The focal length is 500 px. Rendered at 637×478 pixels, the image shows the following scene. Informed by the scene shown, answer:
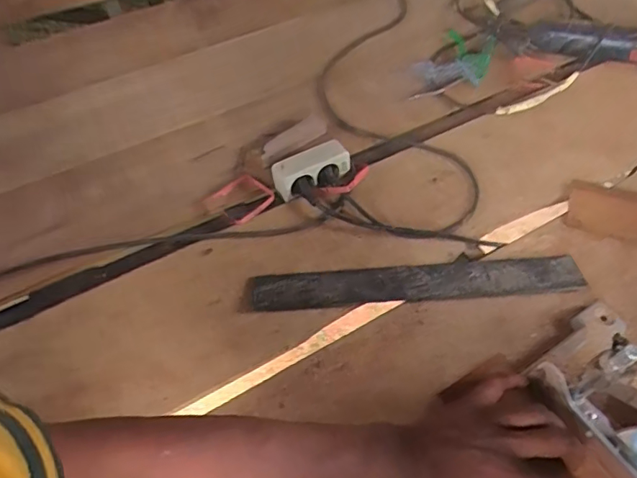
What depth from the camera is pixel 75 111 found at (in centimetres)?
77.3

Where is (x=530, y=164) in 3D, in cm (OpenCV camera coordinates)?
(30.9, -10.9, 73.6)

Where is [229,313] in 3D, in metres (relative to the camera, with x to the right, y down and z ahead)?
(-0.108, 0.090, 0.610)

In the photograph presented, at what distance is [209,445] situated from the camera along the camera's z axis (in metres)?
0.339

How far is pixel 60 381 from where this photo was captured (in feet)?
1.877

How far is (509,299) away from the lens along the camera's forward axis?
0.612m

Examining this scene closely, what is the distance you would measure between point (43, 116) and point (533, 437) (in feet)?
2.615

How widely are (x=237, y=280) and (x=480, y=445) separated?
34.3 cm

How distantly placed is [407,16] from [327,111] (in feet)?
1.016

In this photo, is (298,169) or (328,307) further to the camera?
(298,169)

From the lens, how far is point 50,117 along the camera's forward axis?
2.596 feet

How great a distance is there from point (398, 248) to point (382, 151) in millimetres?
186

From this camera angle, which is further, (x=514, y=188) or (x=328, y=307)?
(x=514, y=188)

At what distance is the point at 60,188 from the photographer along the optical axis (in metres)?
0.705

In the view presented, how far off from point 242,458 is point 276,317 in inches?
10.45

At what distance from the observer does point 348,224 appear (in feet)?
2.215

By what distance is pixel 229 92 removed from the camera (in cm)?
82.9

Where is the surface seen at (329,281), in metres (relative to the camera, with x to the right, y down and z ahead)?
(0.013, 0.053, 0.626)

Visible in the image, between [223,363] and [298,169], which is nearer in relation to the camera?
[223,363]

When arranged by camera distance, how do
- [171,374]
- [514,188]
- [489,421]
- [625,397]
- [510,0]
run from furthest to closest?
1. [510,0]
2. [514,188]
3. [171,374]
4. [489,421]
5. [625,397]

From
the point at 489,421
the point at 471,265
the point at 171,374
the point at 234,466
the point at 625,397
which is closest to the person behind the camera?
the point at 234,466

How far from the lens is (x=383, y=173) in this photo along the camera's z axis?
702mm

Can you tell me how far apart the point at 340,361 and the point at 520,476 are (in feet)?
0.739
